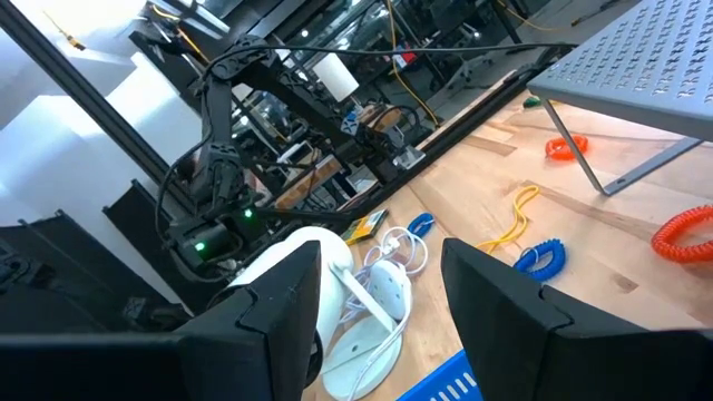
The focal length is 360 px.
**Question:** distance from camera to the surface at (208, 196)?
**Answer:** 19.9 inches or so.

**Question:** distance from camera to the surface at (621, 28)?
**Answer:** 11.2 inches or so.

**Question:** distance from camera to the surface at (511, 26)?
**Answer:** 154.9 inches or so.

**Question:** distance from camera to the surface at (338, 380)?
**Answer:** 15.5 inches or so.

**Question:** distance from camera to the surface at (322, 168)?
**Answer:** 73.5 inches or so.

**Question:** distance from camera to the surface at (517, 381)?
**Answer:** 2.6 inches or so.

